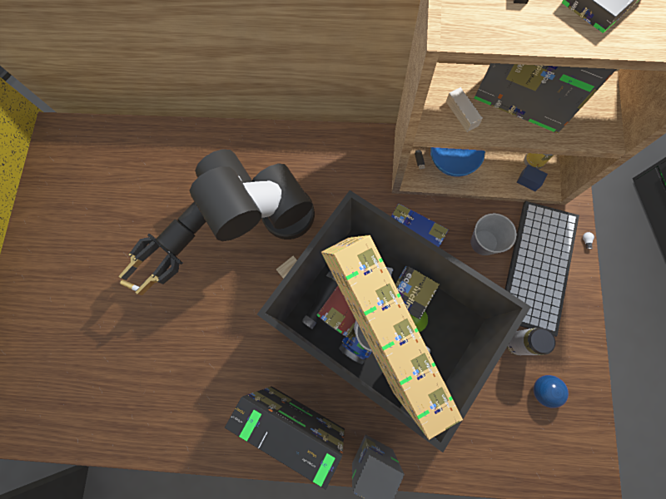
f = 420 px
the box @ (290, 433) distance from viewpoint: 0.672 meters
measured depth of the cup @ (493, 234): 1.017 meters
the keyboard @ (542, 264) range from camera: 0.982 meters
camera-to-ball @ (550, 391) distance: 0.868 meters
camera-nearest of the point at (399, 83) and the point at (657, 2): the point at (657, 2)
nearest pick (the point at (361, 221), the point at (561, 129)): the point at (561, 129)
the point at (623, 14) depth: 0.567 meters
d(the ball @ (550, 391), the cup @ (493, 234)): 0.366 meters
